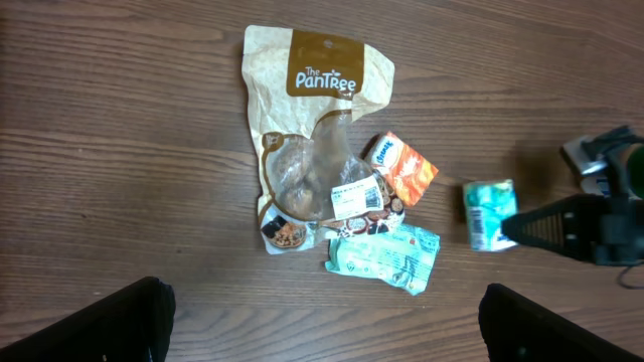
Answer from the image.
Q: Which is the more faraway one, the spot at 132,95 or the spot at 366,316? Tell me briefly.
A: The spot at 366,316 is further.
Q: Depth-wise, which is further back, the spot at 242,118 or the spot at 487,312? Tell me briefly.
A: I'd go with the spot at 242,118.
Q: What distance is the spot at 67,55 from the camera at? Tell me briefly.
A: Looks like 29.8 centimeters.
Q: Between the spot at 242,118 and the spot at 60,150, what's the distance? Tell me briefly.
A: They're about 16.6 centimeters apart.
Q: need distance the spot at 132,95 to the spot at 366,316
Tell me briefly.
A: Straight line: 33.5 centimeters.
